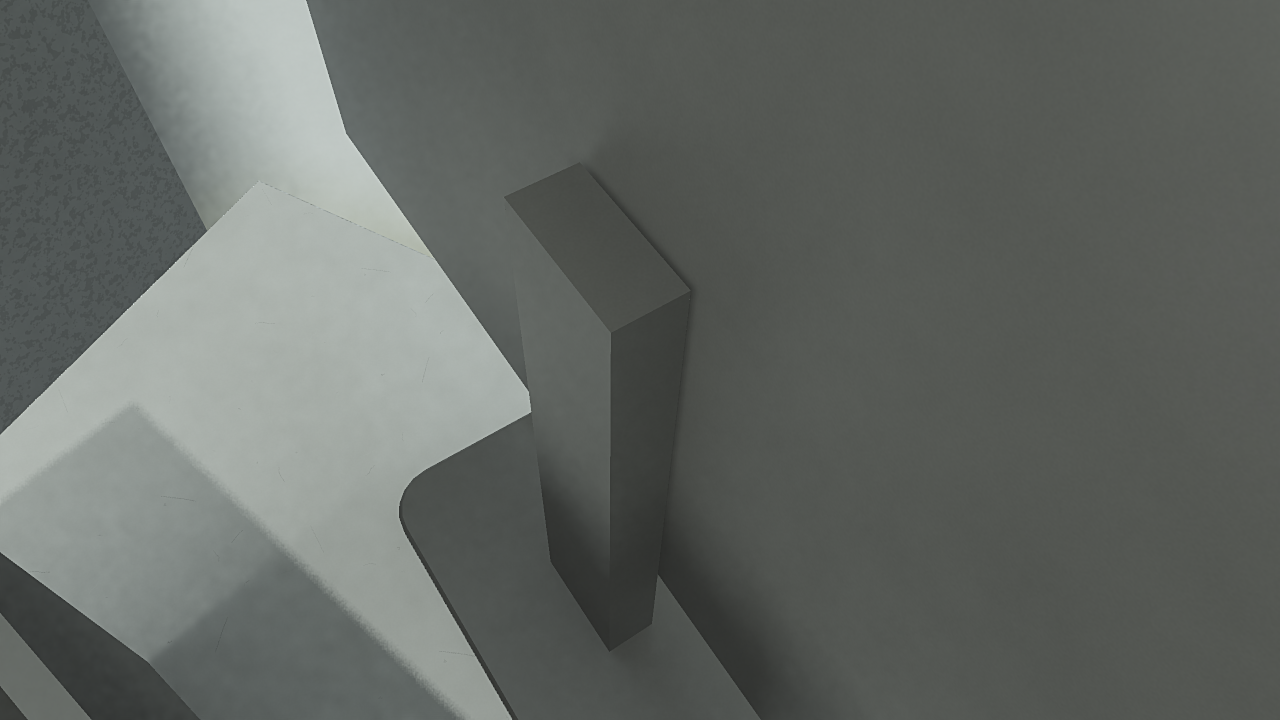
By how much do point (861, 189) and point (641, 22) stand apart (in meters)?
0.071

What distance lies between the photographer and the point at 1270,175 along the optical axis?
0.363 ft

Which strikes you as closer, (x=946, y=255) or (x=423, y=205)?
(x=946, y=255)

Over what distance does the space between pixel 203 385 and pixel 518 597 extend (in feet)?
0.750

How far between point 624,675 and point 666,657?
0.022 metres

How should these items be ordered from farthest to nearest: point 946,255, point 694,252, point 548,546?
point 548,546
point 694,252
point 946,255

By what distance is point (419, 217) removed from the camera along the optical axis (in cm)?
51.1

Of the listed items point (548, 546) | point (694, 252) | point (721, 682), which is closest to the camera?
point (694, 252)

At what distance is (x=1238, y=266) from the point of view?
119 mm

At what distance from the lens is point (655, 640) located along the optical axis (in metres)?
0.478

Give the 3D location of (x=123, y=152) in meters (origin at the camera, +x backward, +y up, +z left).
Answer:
(-0.674, 0.143, 0.356)

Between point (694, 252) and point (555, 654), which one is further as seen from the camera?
point (555, 654)

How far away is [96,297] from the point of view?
705 mm

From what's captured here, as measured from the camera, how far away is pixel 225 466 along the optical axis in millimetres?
534

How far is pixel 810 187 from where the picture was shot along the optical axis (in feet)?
0.624

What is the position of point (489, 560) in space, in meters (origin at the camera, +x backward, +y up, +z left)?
(-0.498, -0.102, 0.077)

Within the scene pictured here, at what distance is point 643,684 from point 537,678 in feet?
0.166

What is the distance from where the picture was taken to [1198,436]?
137 mm

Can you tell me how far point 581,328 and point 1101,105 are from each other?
16.3 centimetres

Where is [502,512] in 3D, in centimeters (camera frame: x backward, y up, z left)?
(-51.3, -8.0, 7.2)

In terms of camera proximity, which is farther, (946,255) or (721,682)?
(721,682)

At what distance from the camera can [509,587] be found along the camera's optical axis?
49.1 cm

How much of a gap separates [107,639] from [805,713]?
293mm
